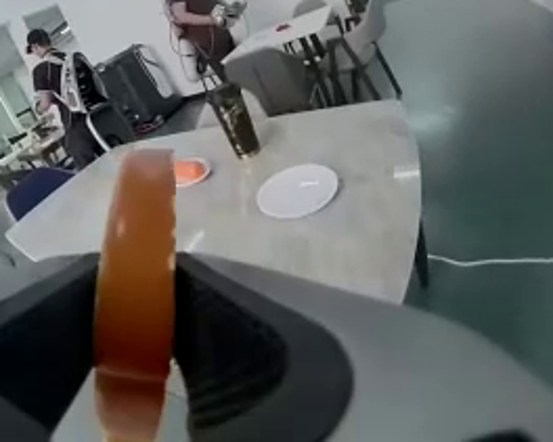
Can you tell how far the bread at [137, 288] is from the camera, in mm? About 90 mm from the camera.
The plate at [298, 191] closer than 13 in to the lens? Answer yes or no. No
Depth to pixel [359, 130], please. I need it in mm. Around 736 mm.
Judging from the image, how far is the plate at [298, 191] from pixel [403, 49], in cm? 301.9 cm
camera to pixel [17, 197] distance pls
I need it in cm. About 94.9 cm.
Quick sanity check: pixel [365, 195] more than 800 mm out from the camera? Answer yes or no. No
